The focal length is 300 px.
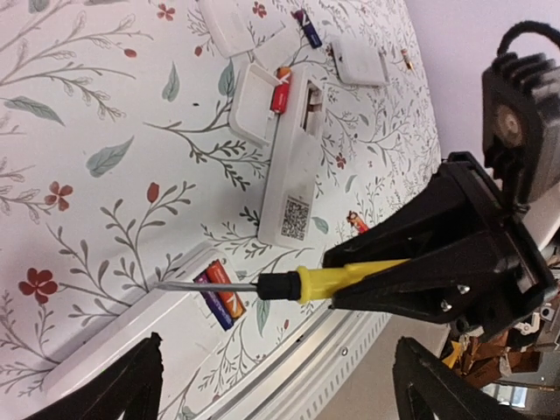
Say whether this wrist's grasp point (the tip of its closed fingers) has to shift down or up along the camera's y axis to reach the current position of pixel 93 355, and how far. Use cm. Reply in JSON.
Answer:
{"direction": "down", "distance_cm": 2.9}

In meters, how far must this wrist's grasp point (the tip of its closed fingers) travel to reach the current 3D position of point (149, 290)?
0.098

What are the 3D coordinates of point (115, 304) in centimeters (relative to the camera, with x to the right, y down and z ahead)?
(-8.9, 5.3, 14.1)

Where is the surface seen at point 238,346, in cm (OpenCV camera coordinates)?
(-2.9, 10.3, 20.3)

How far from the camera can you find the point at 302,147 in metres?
0.223

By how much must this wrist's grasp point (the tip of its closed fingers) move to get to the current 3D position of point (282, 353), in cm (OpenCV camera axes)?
(0.4, 7.5, 14.2)

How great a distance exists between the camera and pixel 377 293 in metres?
0.125

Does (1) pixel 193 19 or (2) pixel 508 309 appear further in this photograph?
(1) pixel 193 19

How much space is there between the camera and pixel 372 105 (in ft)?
1.196

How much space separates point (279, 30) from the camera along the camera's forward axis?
0.236 m

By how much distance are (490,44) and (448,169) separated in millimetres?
647

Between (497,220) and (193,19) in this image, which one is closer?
(497,220)

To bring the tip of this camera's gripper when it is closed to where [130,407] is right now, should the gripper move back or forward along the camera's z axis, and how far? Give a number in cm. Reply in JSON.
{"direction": "back", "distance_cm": 1.9}

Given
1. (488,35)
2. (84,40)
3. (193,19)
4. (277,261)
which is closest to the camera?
(84,40)

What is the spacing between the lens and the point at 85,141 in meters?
0.131

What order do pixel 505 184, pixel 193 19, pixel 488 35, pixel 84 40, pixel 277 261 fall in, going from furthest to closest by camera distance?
1. pixel 488 35
2. pixel 277 261
3. pixel 193 19
4. pixel 84 40
5. pixel 505 184

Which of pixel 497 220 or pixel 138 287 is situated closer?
pixel 497 220

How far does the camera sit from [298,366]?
0.252 m

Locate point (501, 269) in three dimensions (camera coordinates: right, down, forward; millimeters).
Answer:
(98, 27, 103)

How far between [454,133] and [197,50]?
68.5cm

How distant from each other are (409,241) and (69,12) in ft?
0.734

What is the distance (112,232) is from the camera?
0.142 meters

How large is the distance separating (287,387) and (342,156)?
0.235m

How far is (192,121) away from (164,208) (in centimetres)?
5.8

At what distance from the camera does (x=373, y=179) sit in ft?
1.168

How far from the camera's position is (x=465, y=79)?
1.889 feet

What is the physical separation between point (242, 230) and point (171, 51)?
13.1 centimetres
